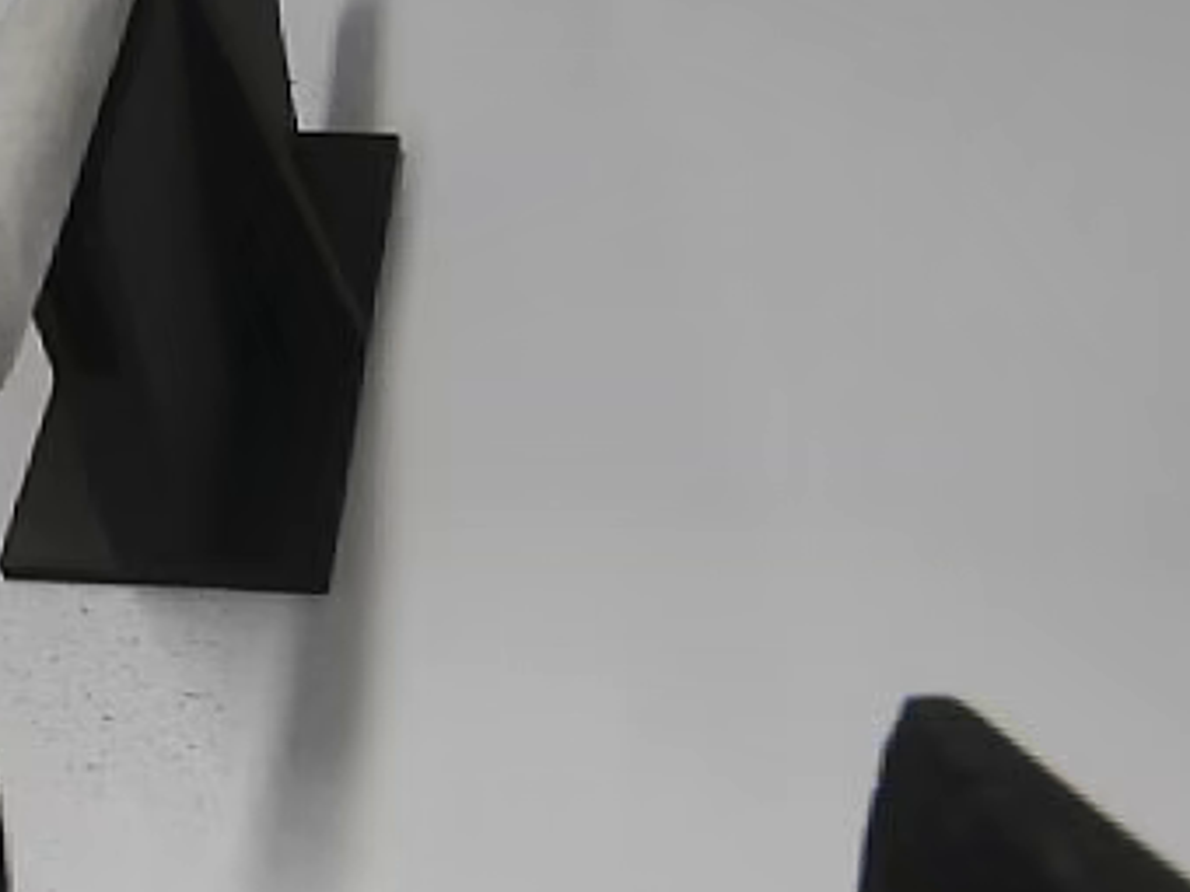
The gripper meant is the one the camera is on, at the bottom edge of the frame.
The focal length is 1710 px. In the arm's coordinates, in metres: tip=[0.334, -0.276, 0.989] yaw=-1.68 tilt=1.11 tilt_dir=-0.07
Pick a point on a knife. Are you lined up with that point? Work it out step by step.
Knife: at (54, 78)
Going straight down, the gripper lands: below the image
Offset right in the image ≈ -0.066 m
Offset up in the image ≈ 0.179 m
Image right, in the arm's axes = (cos(yaw), sin(yaw)) = (cos(-1.68), sin(-1.68)) = (-0.109, -0.994)
Image up, in the arm's axes = (-sin(yaw), cos(yaw)) = (0.994, -0.109)
Move = offset right × image right + offset up × image up = -0.066 × (-0.109, -0.994) + 0.179 × (0.994, -0.109) = (0.185, 0.046) m
Target = tip + move = (0.334, -0.276) + (0.185, 0.046) = (0.519, -0.230) m
Distance to move = √(0.185² + 0.046²) = 0.191 m
Lined up (within 0.02 m)? 0.191 ≥ 0.02, so no
